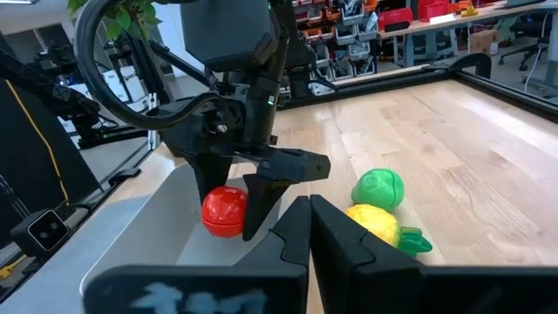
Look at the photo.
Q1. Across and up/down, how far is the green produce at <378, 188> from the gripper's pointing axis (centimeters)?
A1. 9.7 centimeters to the right, 8.3 centimeters down.

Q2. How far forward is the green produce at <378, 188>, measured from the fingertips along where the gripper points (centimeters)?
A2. 18.3 centimeters.

